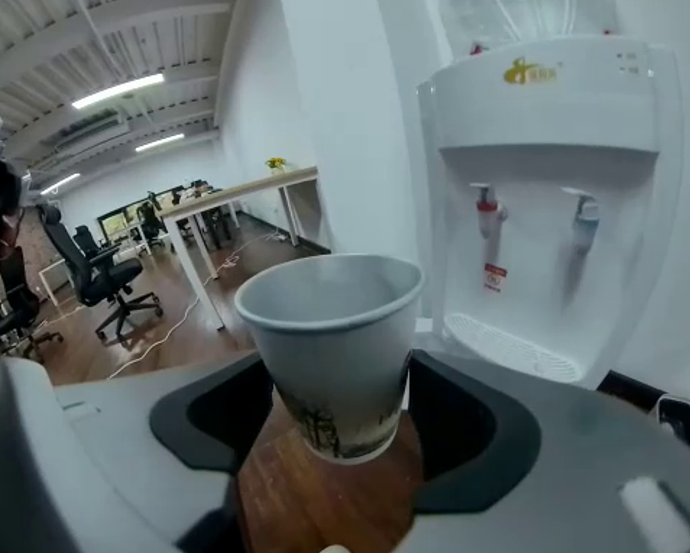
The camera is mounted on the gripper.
**Question:** How much distance separates the camera from the spot at (167, 271)? Report lengths in cm. Roughly is fine.
**Answer:** Estimated at 259 cm.

**Question:** I'd like the distance from the camera to the spot at (372, 358). Report lengths in cm. Roughly is fine.
**Answer:** About 6 cm.

**Question:** Compute the norm of the vector from the spot at (167, 271) to the spot at (203, 109). Report lengths in cm. Roughly is fine.
**Answer:** ~416 cm

**Question:** Measure the straight-line distance from the spot at (372, 358) to the spot at (181, 90). Report lengths in cm. Roughly is fine.
**Answer:** Estimated: 573 cm.

**Question:** What's the straight distance from the spot at (399, 242) over to the spot at (366, 408)? Report lengths in cm. Roughly is fine.
**Answer:** Close to 64 cm.

**Question:** Say the depth of the spot at (372, 213). Report lengths in cm. Roughly is fine.
**Answer:** 72 cm.

**Question:** What's the camera's distance to the spot at (203, 109)? Report lengths in cm. Roughly is fine.
**Answer:** About 376 cm from the camera.

